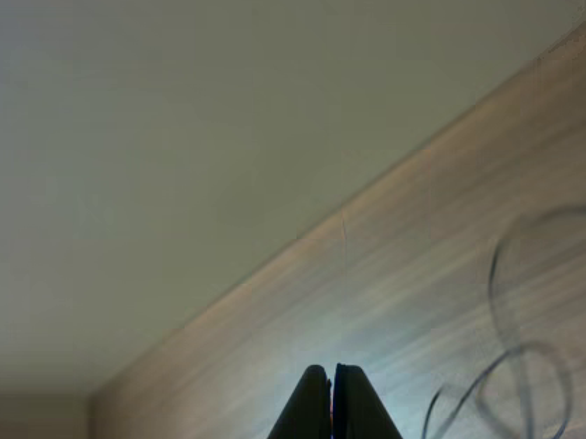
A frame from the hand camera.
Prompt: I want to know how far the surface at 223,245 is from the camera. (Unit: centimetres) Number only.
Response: 69.5

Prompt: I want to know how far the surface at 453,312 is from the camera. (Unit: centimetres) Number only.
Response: 51.6

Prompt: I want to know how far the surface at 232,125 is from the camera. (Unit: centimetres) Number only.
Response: 51.2

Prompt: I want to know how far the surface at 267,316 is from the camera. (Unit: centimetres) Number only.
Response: 73.2

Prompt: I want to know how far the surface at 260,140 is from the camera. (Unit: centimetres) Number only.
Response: 54.1

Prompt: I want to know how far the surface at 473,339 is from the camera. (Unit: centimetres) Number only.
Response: 49.2

